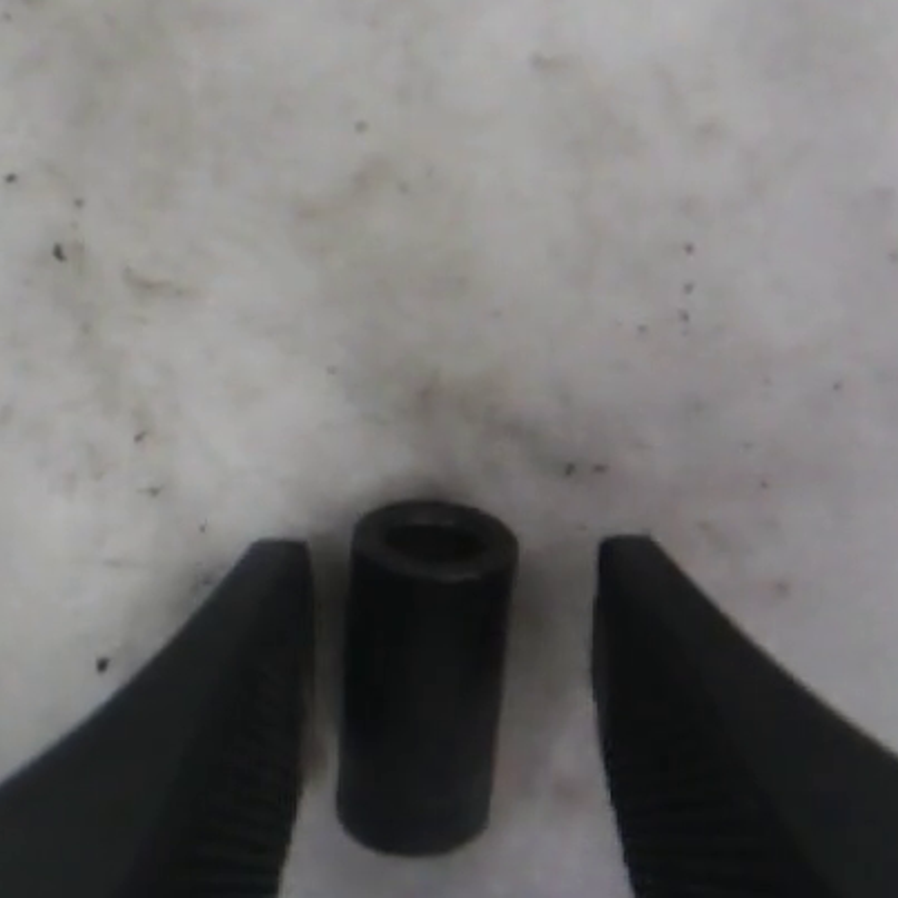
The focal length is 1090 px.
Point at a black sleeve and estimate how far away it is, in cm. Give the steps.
Pixel: (422, 674)
Opposite edges: (412, 854), (438, 501)
Size in pixels = √((438 − 412)² + (854 − 501)²) = 354 px
Actual size ≈ 3.8 cm
Depth = focal length × actual size ÷ size in pixels = 1090 × 3.8 ÷ 354 = 11.7 cm
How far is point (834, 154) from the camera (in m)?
0.123
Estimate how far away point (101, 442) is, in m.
0.121
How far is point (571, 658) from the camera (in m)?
0.135
